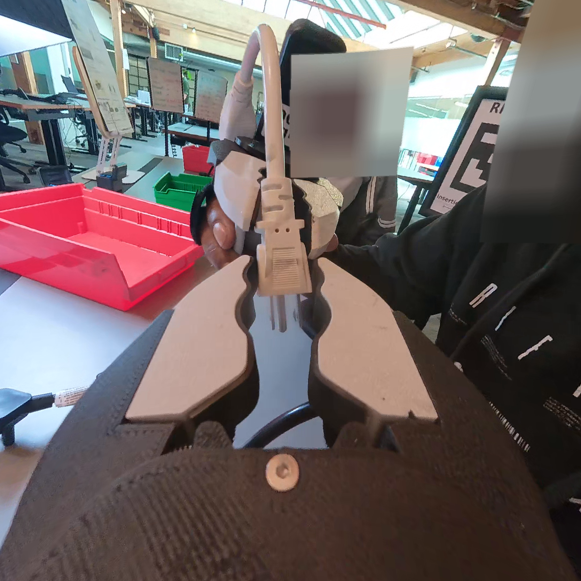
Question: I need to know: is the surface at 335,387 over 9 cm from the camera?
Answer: no

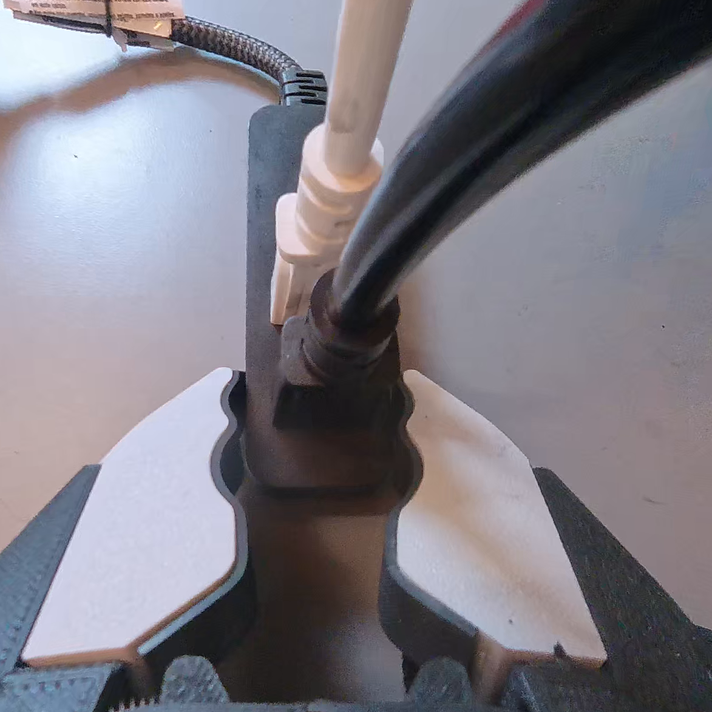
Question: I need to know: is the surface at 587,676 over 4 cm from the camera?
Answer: yes

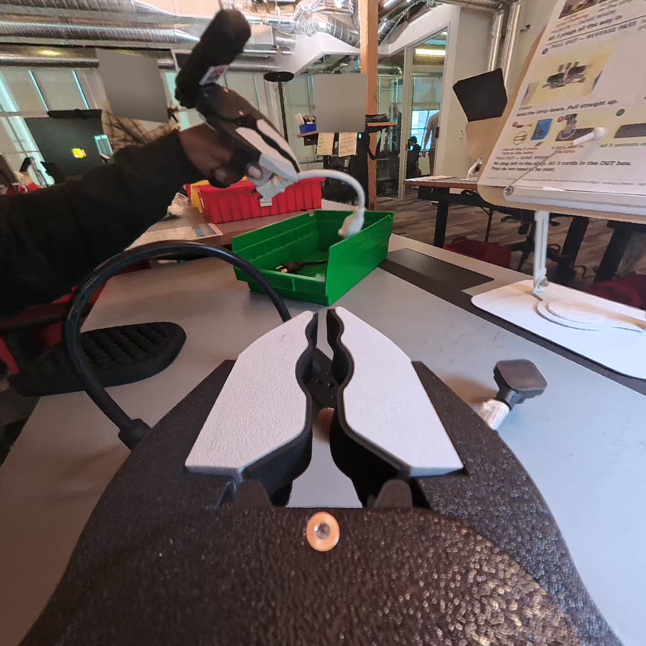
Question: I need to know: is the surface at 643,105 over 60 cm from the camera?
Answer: no

